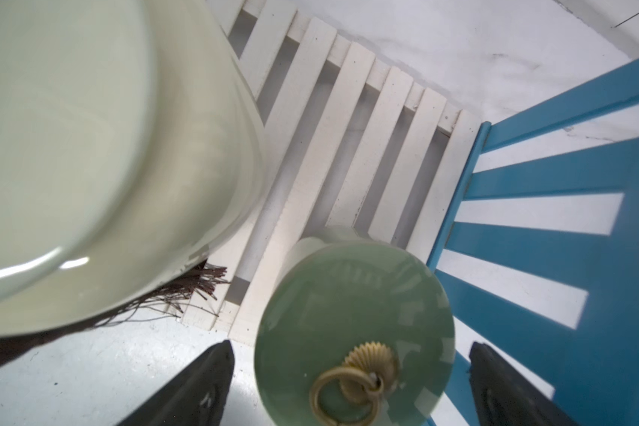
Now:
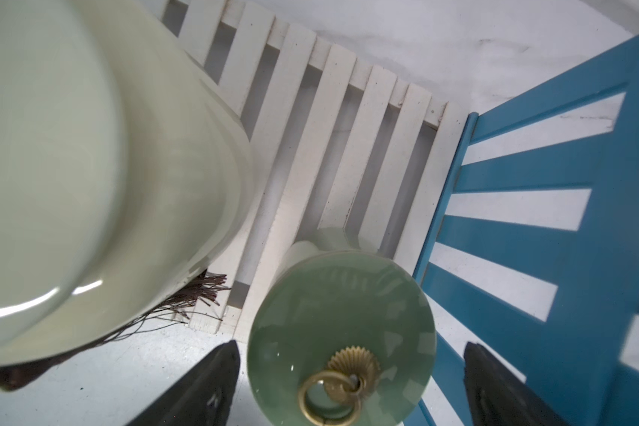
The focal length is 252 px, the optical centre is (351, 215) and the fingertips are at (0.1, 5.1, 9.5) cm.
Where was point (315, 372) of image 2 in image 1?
[332, 368]
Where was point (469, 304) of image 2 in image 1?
[484, 311]
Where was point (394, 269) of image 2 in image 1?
[413, 263]
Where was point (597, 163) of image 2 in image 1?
[630, 168]
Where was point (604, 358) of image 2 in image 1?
out of view
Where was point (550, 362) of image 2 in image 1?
[583, 371]
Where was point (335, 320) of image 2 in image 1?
[351, 314]
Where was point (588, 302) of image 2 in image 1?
[626, 308]
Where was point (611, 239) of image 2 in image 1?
out of view
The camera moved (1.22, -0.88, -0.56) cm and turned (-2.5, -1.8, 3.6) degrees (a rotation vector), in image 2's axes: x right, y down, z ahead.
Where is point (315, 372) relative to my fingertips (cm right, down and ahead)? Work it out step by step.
In image 1: (332, 368)
Lens distortion: small
Without the rotation = (332, 368) rotated by (2.5, 1.8, -3.6) degrees = (349, 354)
Parallax in x = 349 - 315 = 34 px
Pixels from centre = 349 - 351 = -2 px
Depth = (focal length · move right - pixels from centre · move ahead) / parallax = (252 · 1.22 - (-2) · (-0.56)) / 34 = (307.44 - 1.12) / 34 = 306.32 / 34 = 9.0 cm
Right of the camera ≈ -1.3 cm
Down from the camera ≈ 5.2 cm
Offset = (right, down, depth) - fingertips = (-1.3, 5.2, 9.0) - (0.1, 5.1, 9.5) = (-1.4, 0.1, -0.5) cm
Is that point where the fingertips would close? yes
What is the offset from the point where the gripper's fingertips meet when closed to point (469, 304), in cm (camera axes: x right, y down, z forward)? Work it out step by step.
In image 1: (484, 311)
Lens distortion: small
Without the rotation = (484, 311) rotated by (2.5, 1.8, -3.6) degrees = (498, 291)
Parallax in x = 498 - 469 = 29 px
Pixels from centre = 498 - 351 = 147 px
Depth = (focal length · move right - pixels from centre · move ahead) / parallax = (252 · 1.22 - 147 · (-0.56)) / 29 = (307.44 - (-82.32)) / 29 = 389.76 / 29 = 13.4 cm
Right of the camera ≈ 6.3 cm
Down from the camera ≈ 4.4 cm
Offset = (right, down, depth) - fingertips = (6.3, 4.4, 13.4) - (0.1, 5.1, 9.5) = (6.2, -0.7, 3.9) cm
Is that point where the fingertips would close? no
